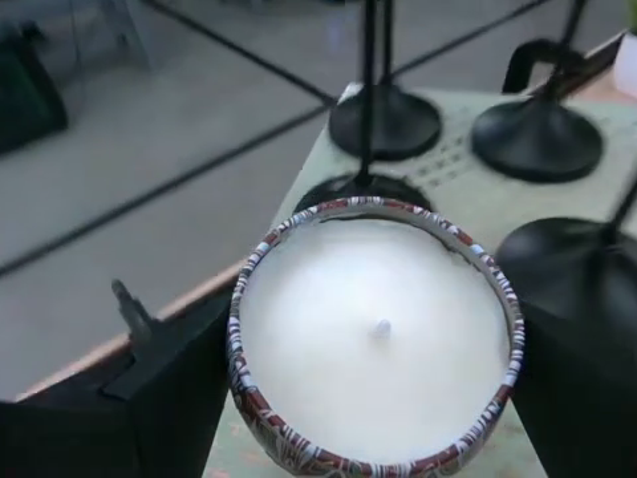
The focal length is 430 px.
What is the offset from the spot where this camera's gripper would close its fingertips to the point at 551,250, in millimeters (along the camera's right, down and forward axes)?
(89, -15, 75)

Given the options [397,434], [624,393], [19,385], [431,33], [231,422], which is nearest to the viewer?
[624,393]

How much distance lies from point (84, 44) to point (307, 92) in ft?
6.00

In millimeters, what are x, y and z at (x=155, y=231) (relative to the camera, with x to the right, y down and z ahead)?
(-667, -30, 1778)

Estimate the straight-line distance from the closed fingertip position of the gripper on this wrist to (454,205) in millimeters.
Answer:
139

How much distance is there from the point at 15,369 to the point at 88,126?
4.790 ft

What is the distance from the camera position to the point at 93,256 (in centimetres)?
171.3

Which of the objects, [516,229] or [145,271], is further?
[145,271]

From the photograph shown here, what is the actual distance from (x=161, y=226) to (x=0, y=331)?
655mm

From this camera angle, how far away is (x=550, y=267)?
0.18 metres

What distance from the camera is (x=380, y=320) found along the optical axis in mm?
97

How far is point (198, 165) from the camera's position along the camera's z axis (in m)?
1.99

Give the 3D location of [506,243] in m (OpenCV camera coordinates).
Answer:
(0.084, 0.002, 0.191)

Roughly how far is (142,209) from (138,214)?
0.105 feet

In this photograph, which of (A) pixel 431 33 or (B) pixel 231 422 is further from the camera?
(A) pixel 431 33

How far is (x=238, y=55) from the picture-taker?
2.71m

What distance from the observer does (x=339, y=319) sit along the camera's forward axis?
9.7cm

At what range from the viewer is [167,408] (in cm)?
7.0

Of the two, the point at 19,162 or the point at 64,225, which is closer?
the point at 64,225

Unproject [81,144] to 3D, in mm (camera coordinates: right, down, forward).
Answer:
(-1243, -498, 2272)

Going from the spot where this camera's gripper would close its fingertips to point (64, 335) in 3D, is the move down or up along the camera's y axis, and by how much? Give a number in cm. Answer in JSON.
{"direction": "down", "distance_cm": 30.4}

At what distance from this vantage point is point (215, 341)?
89 millimetres

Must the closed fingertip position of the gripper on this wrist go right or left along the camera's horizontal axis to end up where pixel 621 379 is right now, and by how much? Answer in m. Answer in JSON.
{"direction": "right", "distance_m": 0.034}

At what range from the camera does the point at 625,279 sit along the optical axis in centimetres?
16.4

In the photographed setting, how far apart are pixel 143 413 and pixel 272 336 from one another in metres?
0.04

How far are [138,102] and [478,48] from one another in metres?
1.97

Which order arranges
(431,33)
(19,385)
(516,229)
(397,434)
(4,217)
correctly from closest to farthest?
1. (397,434)
2. (516,229)
3. (19,385)
4. (4,217)
5. (431,33)
